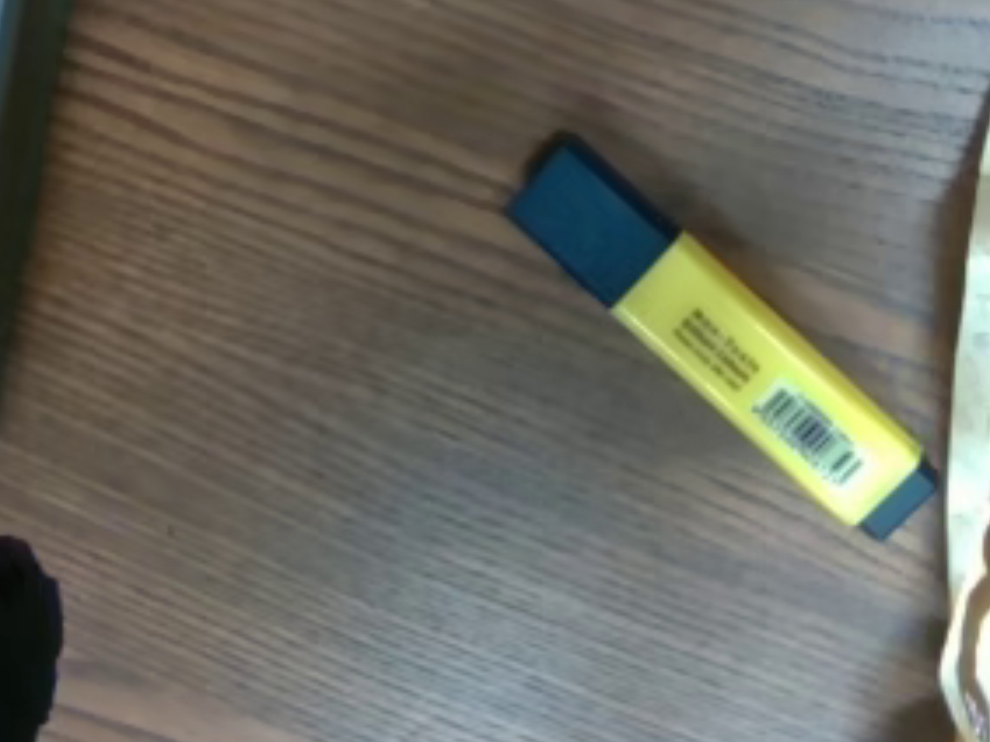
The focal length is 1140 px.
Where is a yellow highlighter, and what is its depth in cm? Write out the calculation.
Pixel: (589, 218)
Endpoints: (536, 169), (910, 511)
Size in pixels = sqrt((910 - 536)^2 + (511 - 169)^2) = 507 px
Real size: about 11.4 cm
Depth = focal length * real size / size in pixels = 1140 * 11.4 / 507 = 25.6 cm
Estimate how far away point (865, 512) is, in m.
0.258
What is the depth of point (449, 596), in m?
0.286
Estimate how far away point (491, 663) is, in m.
0.287
